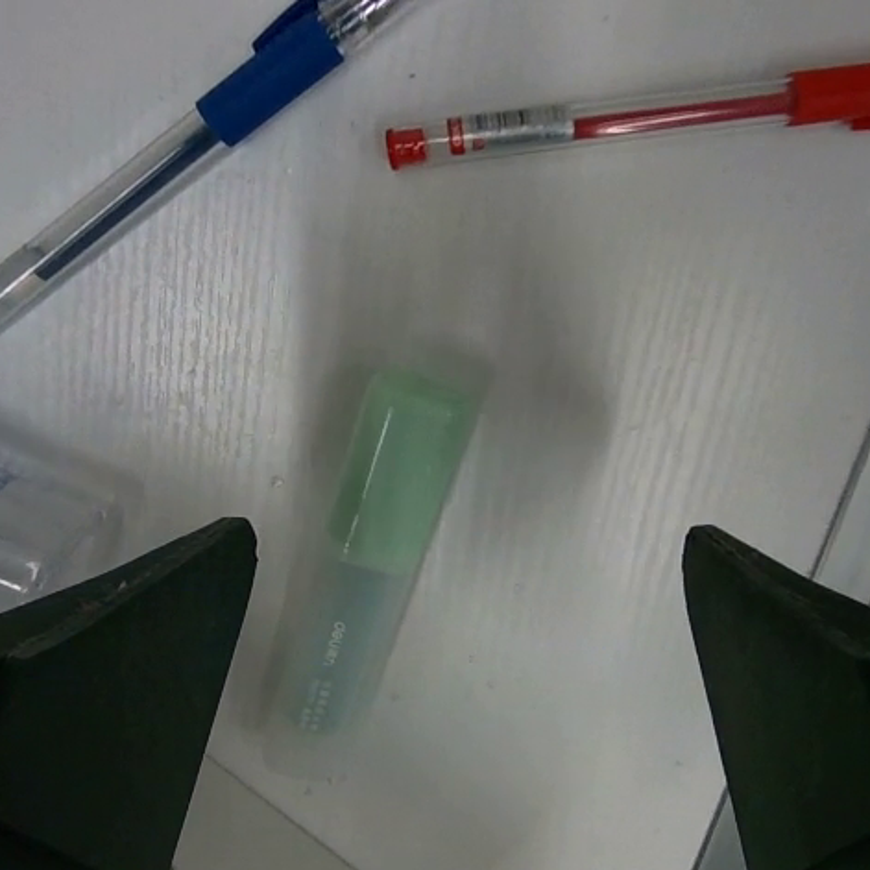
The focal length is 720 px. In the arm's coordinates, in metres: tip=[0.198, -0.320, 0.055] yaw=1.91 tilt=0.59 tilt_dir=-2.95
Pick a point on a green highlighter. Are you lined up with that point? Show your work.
Green highlighter: at (370, 555)
Where the gripper would land: (457, 490)
Gap right in the picture ≈ -0.022 m
Gap up in the picture ≈ -0.015 m
Picture right, in the arm's axes = (cos(yaw), sin(yaw)) = (cos(1.91), sin(1.91)) = (-0.333, 0.943)
Picture up, in the arm's axes = (-sin(yaw), cos(yaw)) = (-0.943, -0.333)
Move = gap right × picture right + gap up × picture up = -0.022 × (-0.333, 0.943) + (-0.015) × (-0.943, -0.333) = (0.021, -0.016) m
Target = tip + move = (0.198, -0.320) + (0.021, -0.016) = (0.219, -0.336) m
Distance to move = √(0.021² + (-0.016)²) = 0.026 m
Lined up (within 0.02 m)? 0.026 ≥ 0.02, so no
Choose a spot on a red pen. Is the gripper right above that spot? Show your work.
Red pen: at (721, 108)
Where the gripper would land: (457, 490)
Gap right in the picture ≈ 0.053 m
Gap up in the picture ≈ 0.084 m
Picture right, in the arm's axes = (cos(yaw), sin(yaw)) = (cos(1.91), sin(1.91)) = (-0.333, 0.943)
Picture up, in the arm's axes = (-sin(yaw), cos(yaw)) = (-0.943, -0.333)
Move = gap right × picture right + gap up × picture up = 0.053 × (-0.333, 0.943) + 0.084 × (-0.943, -0.333) = (-0.097, 0.022) m
Target = tip + move = (0.198, -0.320) + (-0.097, 0.022) = (0.101, -0.298) m
Distance to move = √((-0.097)² + 0.022²) = 0.099 m
Lined up (within 0.02 m)? 0.099 ≥ 0.02, so no
